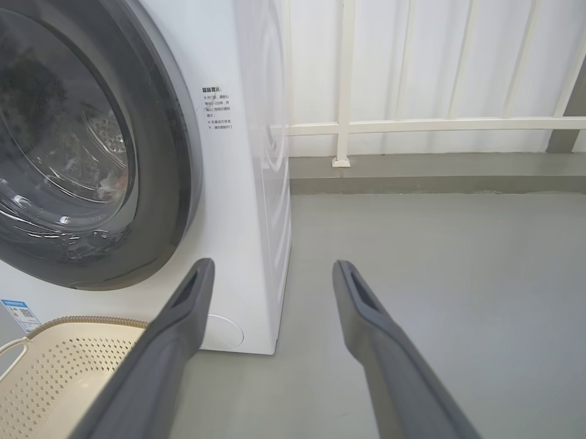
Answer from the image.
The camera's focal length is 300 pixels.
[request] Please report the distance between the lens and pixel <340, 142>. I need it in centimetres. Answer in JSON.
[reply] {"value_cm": 109.9}
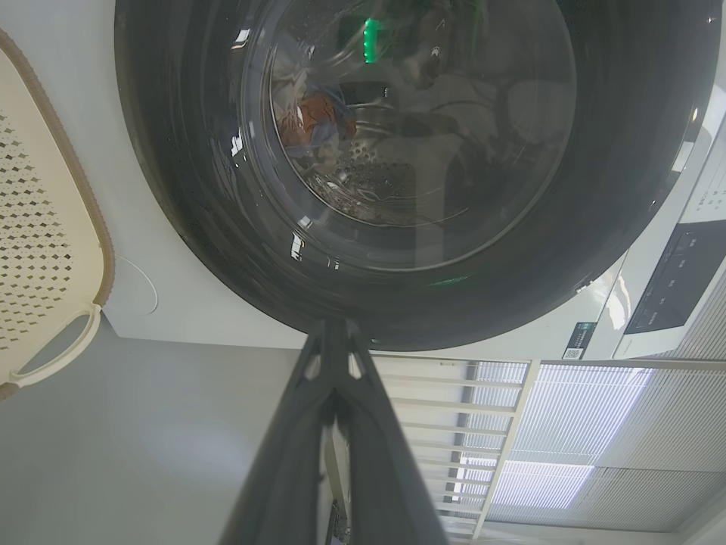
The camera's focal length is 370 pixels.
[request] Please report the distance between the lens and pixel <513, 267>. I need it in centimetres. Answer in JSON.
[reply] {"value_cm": 37.5}
